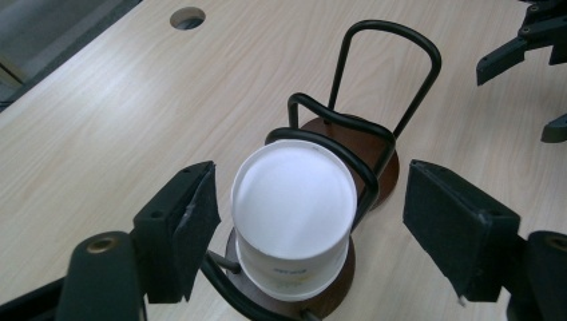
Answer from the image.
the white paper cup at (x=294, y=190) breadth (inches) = 2.0
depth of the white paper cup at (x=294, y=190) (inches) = 5.2
